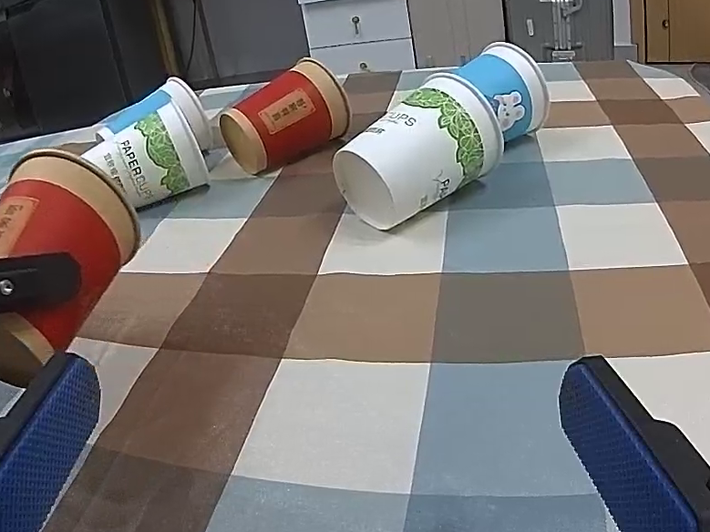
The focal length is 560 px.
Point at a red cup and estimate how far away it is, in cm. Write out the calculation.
Location: (295, 115)
Endpoints: (264, 86), (308, 153)
Span in the image = √((308 − 264)² + (153 − 86)²) = 80 px
Actual span ≈ 6.3 cm
Distance from the camera = focal length × actual span ÷ span in the image = 560 × 6.3 ÷ 80 = 44.1 cm
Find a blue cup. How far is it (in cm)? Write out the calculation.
Location: (503, 73)
Endpoints: (483, 51), (540, 127)
Span in the image = √((540 − 483)² + (127 − 51)²) = 95 px
Actual span ≈ 6.8 cm
Distance from the camera = focal length × actual span ÷ span in the image = 560 × 6.8 ÷ 95 = 40.1 cm
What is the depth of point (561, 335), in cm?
22.1
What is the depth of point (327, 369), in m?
0.231
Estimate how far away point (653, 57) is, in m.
2.061
